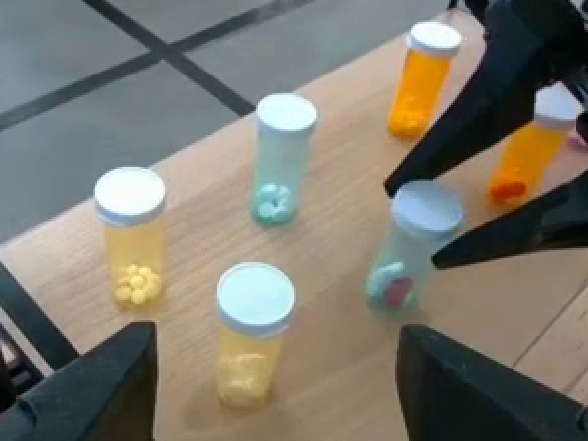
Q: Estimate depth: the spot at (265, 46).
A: Its depth is about 90.2 in.
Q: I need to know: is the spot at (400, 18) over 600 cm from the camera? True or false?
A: false
